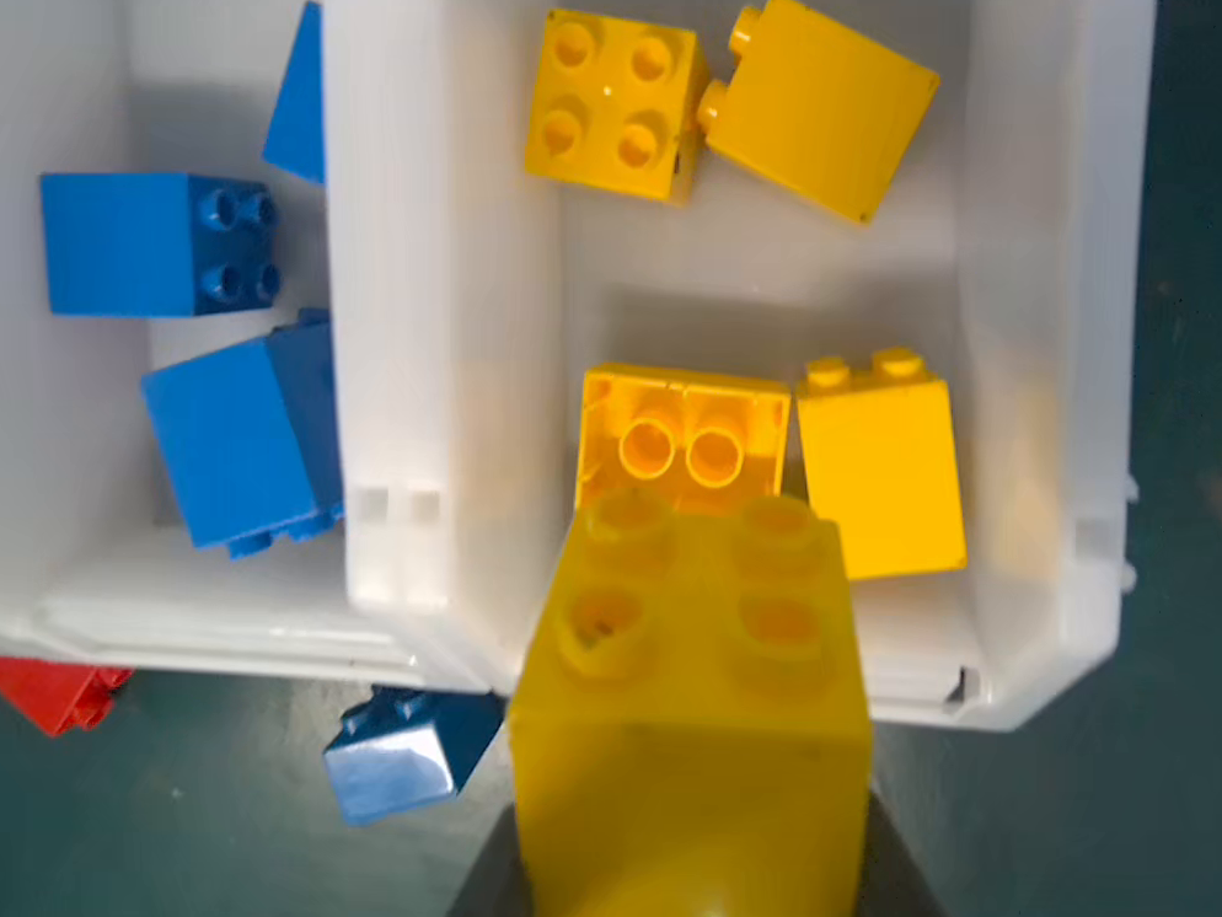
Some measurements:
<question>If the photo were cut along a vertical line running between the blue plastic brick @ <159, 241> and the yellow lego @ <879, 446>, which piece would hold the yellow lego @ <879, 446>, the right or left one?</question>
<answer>right</answer>
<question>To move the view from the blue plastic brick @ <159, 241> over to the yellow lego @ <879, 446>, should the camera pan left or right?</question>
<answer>right</answer>
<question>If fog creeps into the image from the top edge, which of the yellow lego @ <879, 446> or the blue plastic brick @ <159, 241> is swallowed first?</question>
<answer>the blue plastic brick</answer>
